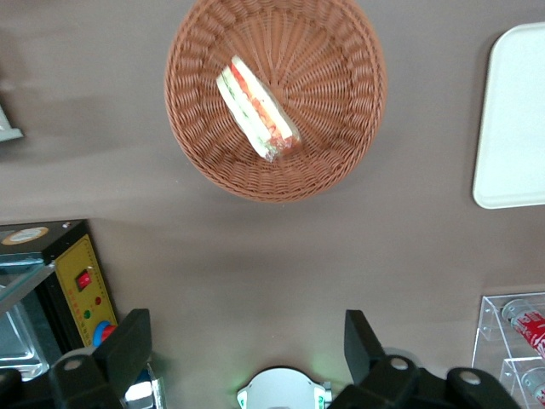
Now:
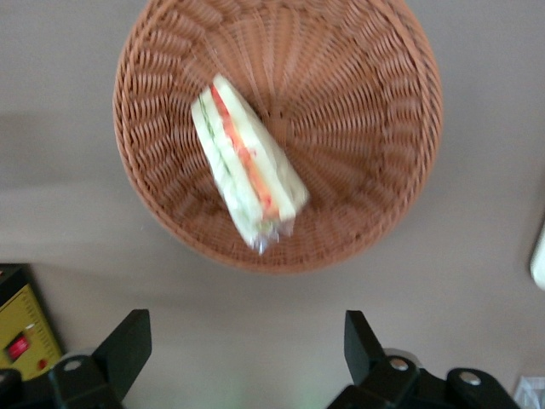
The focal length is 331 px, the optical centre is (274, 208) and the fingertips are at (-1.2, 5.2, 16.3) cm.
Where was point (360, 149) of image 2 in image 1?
[335, 106]
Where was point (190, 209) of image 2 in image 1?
[216, 157]
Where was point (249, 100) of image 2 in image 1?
[255, 74]
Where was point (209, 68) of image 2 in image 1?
[228, 54]
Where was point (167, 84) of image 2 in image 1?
[198, 67]
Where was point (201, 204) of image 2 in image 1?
[223, 154]
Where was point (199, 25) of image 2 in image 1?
[221, 25]
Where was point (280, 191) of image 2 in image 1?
[282, 123]
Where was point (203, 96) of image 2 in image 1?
[224, 72]
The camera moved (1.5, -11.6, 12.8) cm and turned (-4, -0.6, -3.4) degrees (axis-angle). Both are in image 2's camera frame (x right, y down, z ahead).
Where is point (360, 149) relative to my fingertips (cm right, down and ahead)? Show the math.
Same point in image 1: (335, 106)
Lens distortion: small
With the camera's turn undone = (335, 106) rotated by (4, 0.6, 3.4) degrees = (347, 84)
Parallax in y = 84 - 149 = -65 px
Pixels from centre = 84 - 208 = -124 px
Depth = (focal length × move down - pixels from centre × move ahead) / parallax = (331 × (-11.6) - (-124) × 12.8) / (-65) = (-3839.6 - (-1587.2)) / (-65) = -2252.4 / (-65) = 34.7 cm
Right of the camera = (x - centre x) × depth / focal length = (360 - 274) × 34.7 / 331 = 9.0 cm
Down from the camera = (y - centre y) × depth / focal length = (149 - 208) × 34.7 / 331 = -6.2 cm
From the fingertips = (right, down, depth) - fingertips = (9.0, -6.2, 34.7) - (-1.2, 5.2, 16.3) = (10.2, -11.4, 18.4) cm
Is that point where the fingertips would close? no
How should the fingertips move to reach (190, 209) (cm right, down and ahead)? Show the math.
Same point in image 1: (216, 157)
Lens distortion: small
With the camera's turn undone = (216, 157) rotated by (4, 0.6, 3.4) degrees = (223, 130)
Parallax in y = 130 - 209 = -79 px
Pixels from centre = 130 - 208 = -78 px
Depth = (focal length × move down - pixels from centre × move ahead) / parallax = (331 × (-11.6) - (-78) × 12.8) / (-79) = (-3839.6 - (-998.4)) / (-79) = -2841.2 / (-79) = 36.0 cm
Right of the camera = (x - centre x) × depth / focal length = (190 - 274) × 36.0 / 331 = -9.1 cm
Down from the camera = (y - centre y) × depth / focal length = (209 - 208) × 36.0 / 331 = 0.1 cm
From the fingertips = (right, down, depth) - fingertips = (-9.1, 0.1, 36.0) - (-1.2, 5.2, 16.3) = (-7.9, -5.1, 19.7) cm
Is that point where the fingertips would close? no
